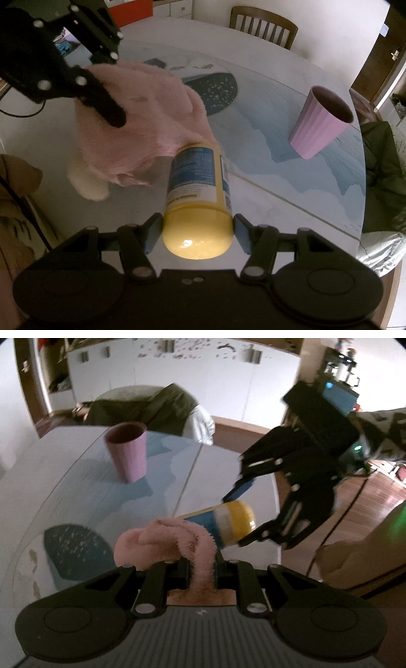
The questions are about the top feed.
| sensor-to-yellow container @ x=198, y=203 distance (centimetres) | 13.2 |
